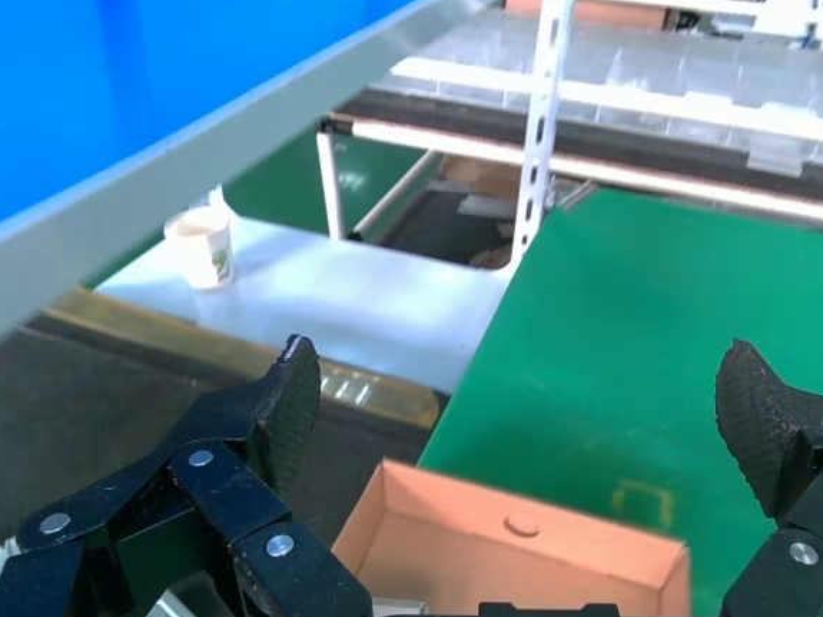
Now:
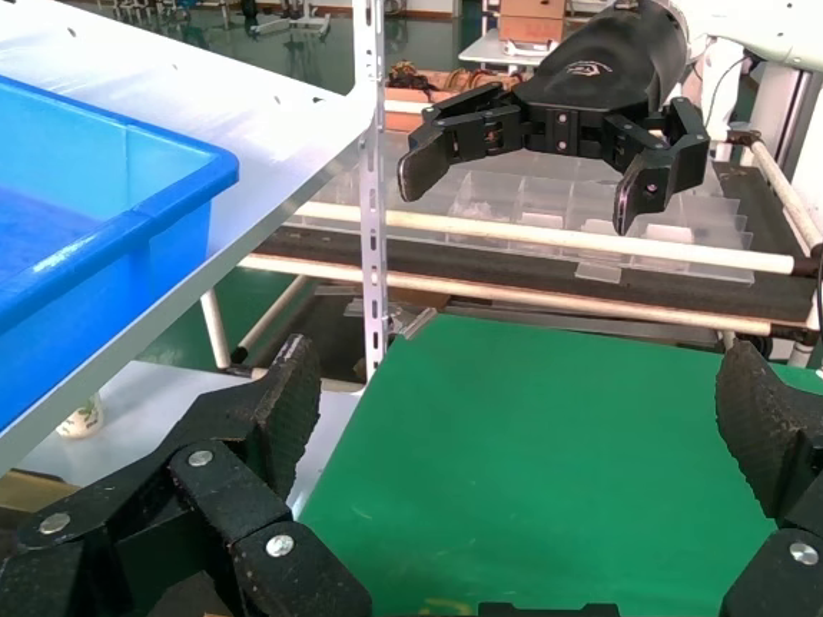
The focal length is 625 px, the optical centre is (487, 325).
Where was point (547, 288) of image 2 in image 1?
[713, 177]
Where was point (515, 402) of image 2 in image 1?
[699, 284]
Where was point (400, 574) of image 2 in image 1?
[584, 451]
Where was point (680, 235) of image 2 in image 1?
out of view
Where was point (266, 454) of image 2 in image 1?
on the gripper
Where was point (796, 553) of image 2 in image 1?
on the gripper
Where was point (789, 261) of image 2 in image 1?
out of view
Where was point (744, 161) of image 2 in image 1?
out of view
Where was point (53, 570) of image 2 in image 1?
on the gripper
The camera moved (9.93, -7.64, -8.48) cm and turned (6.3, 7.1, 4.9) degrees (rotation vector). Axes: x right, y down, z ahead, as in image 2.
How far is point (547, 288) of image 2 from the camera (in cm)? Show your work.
Same point in image 1: (713, 177)
Lens distortion: small
Corrected for the turn = (713, 177) rotated by (-6.3, -7.1, -4.9) degrees = (615, 237)
Parallax in x = 615 - 547 = 68 px
Pixels from centre = 615 - 487 = 128 px
Depth = (focal length · move right - pixels from centre · move ahead) / parallax = (625 · 9.93 - 128 · (-8.48)) / 68 = (6206.25 - (-1085.44)) / 68 = 7291.69 / 68 = 107.2 cm
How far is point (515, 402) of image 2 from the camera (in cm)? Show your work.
Same point in image 1: (699, 284)
Lens distortion: small
Corrected for the turn = (699, 284) rotated by (-6.3, -7.1, -4.9) degrees = (614, 339)
Parallax in x = 614 - 515 = 99 px
Pixels from centre = 614 - 487 = 127 px
Depth = (focal length · move right - pixels from centre · move ahead) / parallax = (625 · 9.93 - 127 · (-8.48)) / 99 = (6206.25 - (-1076.96)) / 99 = 7283.21 / 99 = 73.6 cm
